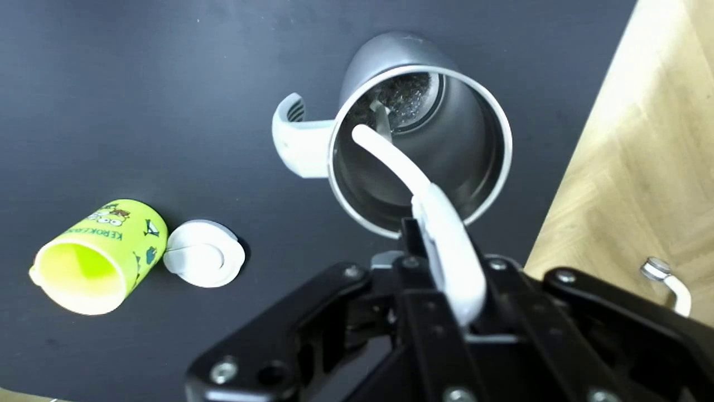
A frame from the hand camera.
Width of the squat yellow-green mug at (92, 264) please. Use centimeters. Number only.
Answer:
8.2
Determine whether the white lid at (204, 255) is narrower than 20 centimetres. (yes/no)
Answer:
Yes.
